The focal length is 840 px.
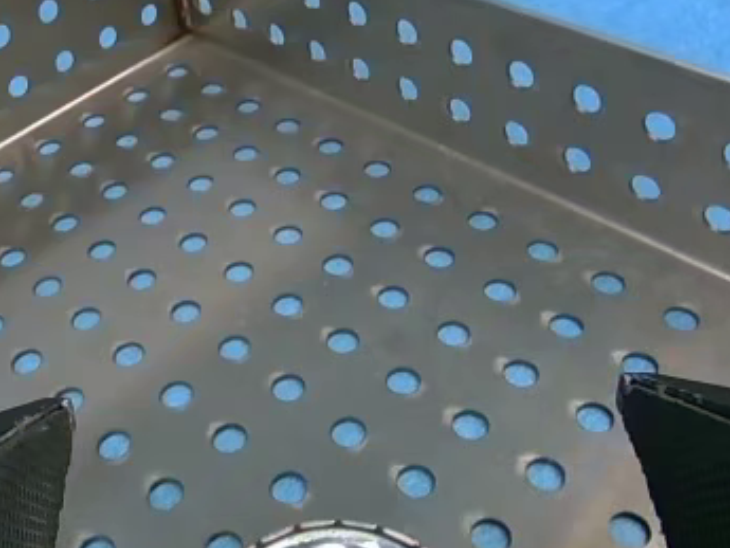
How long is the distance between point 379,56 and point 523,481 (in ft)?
0.408

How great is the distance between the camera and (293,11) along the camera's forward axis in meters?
0.246

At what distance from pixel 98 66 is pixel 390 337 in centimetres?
14.2

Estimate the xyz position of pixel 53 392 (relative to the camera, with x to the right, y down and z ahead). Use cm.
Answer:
(-7.2, 2.8, 18.4)

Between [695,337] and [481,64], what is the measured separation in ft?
0.269

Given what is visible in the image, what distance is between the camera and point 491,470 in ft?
0.548

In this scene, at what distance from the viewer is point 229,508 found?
0.533 feet

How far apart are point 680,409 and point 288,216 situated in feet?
0.464

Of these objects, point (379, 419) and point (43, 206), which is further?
point (43, 206)

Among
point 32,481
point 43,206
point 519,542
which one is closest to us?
point 32,481

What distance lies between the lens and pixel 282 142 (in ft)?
0.794

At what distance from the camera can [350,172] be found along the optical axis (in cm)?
23.2

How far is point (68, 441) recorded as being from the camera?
99mm

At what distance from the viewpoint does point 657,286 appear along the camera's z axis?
7.83 inches

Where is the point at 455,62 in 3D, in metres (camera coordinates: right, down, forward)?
(0.023, -0.054, 0.217)

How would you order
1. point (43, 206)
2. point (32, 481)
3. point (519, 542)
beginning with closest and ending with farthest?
point (32, 481), point (519, 542), point (43, 206)

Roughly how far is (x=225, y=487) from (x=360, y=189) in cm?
9.4

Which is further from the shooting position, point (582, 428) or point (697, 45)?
point (697, 45)

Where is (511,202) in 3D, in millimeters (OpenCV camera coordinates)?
(37, -18, 221)

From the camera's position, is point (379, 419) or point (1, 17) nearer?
point (379, 419)

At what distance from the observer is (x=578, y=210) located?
0.218 metres

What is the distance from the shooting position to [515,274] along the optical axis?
203 millimetres

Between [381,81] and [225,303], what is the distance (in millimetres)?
82
